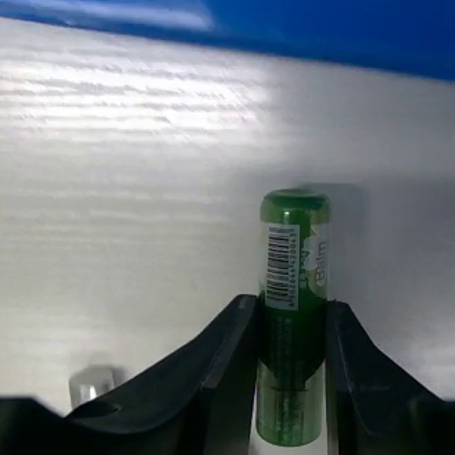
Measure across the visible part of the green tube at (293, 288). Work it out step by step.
Real span ~ 6.7 cm
Edges: (291, 446), (295, 189)
Span in the image = sqrt((295 - 291)**2 + (446 - 189)**2) = 257 px
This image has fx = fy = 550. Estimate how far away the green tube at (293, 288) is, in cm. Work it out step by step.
Distance = focal length * real span / span in the image = 550 * 6.7 / 257 = 14.3 cm
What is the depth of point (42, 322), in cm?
16.6
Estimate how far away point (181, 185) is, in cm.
15.5
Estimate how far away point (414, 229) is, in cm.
15.7
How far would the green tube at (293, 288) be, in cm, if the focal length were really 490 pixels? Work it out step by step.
Distance = focal length * real span / span in the image = 490 * 6.7 / 257 = 12.8 cm
